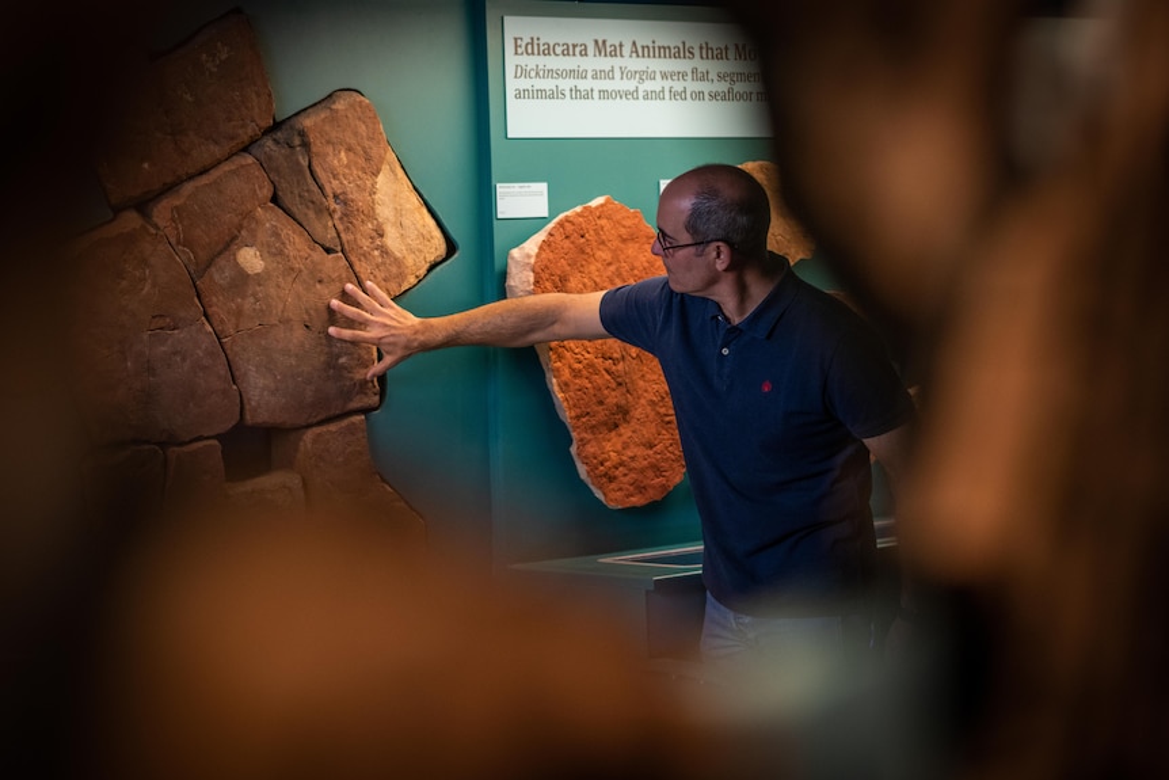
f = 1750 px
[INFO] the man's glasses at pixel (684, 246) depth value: 2.76 m
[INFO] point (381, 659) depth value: 1.51 m
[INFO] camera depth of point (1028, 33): 1.52 m
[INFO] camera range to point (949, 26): 1.52 m
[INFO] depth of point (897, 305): 1.56 m
